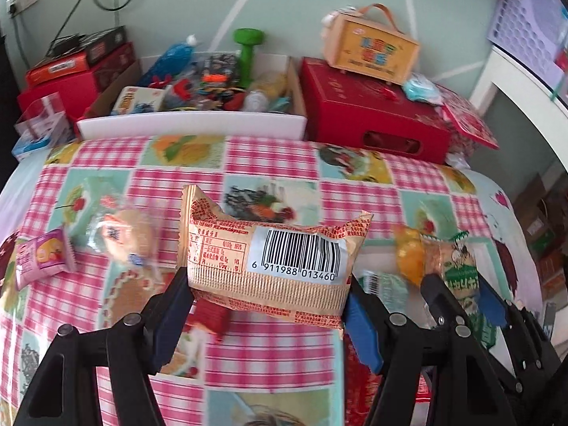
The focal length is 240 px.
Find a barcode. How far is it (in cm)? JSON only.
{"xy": [304, 251], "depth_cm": 9.3}
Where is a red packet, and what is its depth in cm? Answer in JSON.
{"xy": [458, 110], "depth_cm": 43.1}
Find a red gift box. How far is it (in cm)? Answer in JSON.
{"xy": [352, 110], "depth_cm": 39.6}
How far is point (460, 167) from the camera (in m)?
0.461
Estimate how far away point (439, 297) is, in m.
0.111
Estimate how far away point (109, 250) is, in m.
0.213
